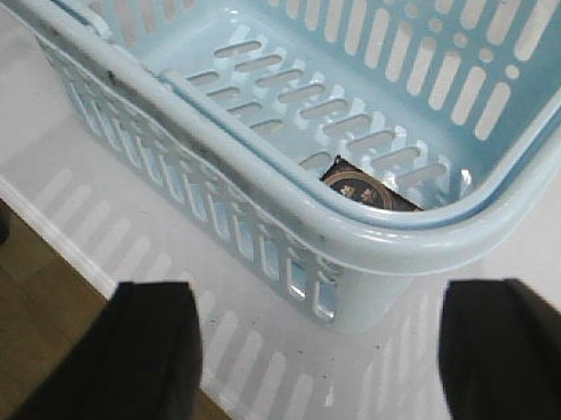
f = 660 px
distance from camera to the spot at pixel (x=436, y=91):
450 mm.
distance from camera to the spot at pixel (x=483, y=299):
106 mm.
distance from camera to the spot at pixel (x=75, y=31):
270 mm.
distance from camera to the spot at pixel (x=120, y=146):
426 mm.
distance from camera to the spot at pixel (x=255, y=120):
470 mm.
distance from camera to the spot at pixel (x=46, y=177):
445 mm.
camera-to-spot at pixel (x=332, y=259) distance:
238 mm.
real distance the spot at pixel (x=75, y=31) to the spot at pixel (x=255, y=120):
211 mm.
